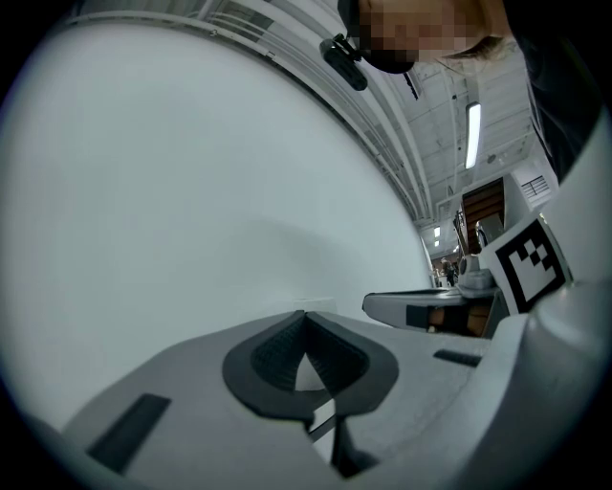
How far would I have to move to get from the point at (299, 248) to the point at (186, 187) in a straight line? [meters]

0.214

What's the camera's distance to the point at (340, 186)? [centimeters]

49.3

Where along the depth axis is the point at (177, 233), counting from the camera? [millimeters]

147

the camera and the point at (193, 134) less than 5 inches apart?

nope

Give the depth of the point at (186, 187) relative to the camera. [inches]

6.5

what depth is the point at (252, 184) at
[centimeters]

24.3

